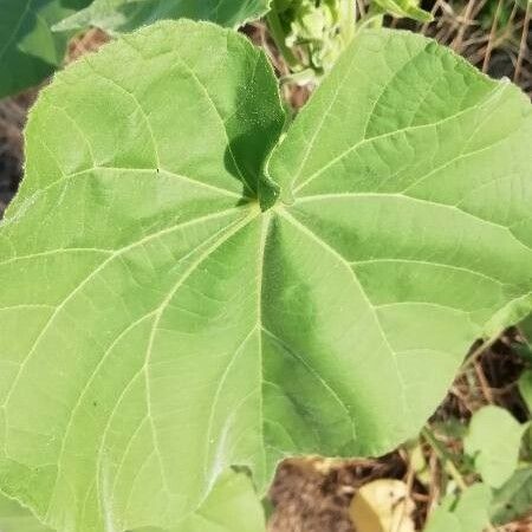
Measured from the camera, the green plant stem at [445, 458] is 53.6 cm away.
Measured from the camera, the green leaflet at [494, 443] is 54.2 cm away.
Measured from the camera, the spot at pixel [400, 40] is 36.1 cm away.
Measured from the camera, the spot at pixel [34, 154] is 36.3 cm away.
Measured from the camera, the spot at pixel [404, 239] is 38.1 cm away.
